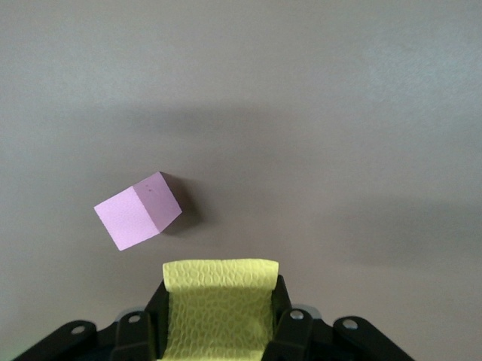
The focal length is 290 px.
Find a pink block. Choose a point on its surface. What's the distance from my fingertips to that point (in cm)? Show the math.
Where the fingertips would meet: at (223, 287), depth ~ 16.4 cm
Pink block: at (138, 213), depth ~ 31.5 cm
Forward = object depth - fingertip depth = 31.5 - 16.4 = 15.1 cm
Right of the fingertips ~ -10.3 cm
Down from the fingertips ~ -2.5 cm
Distance = sqrt(forward**2 + right**2 + down**2) = sqrt(15.1**2 + (-10.3)**2 + (-2.5)**2) = 18.4 cm
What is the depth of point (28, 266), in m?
0.464
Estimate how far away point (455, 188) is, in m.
0.302
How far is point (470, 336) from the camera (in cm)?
34.1
